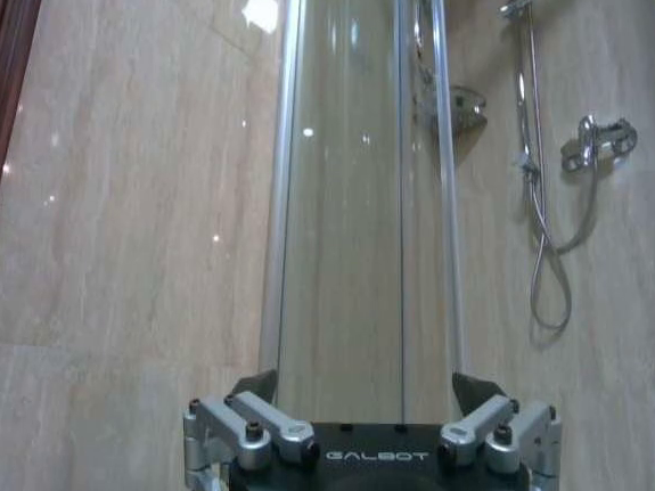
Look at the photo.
what depth is the spot at pixel x=600, y=259 at

Close to 112.5 cm.

what depth is the spot at pixel x=401, y=181 at

Close to 71.8 cm.

what depth is the spot at pixel x=491, y=299 at

Close to 137.2 cm.

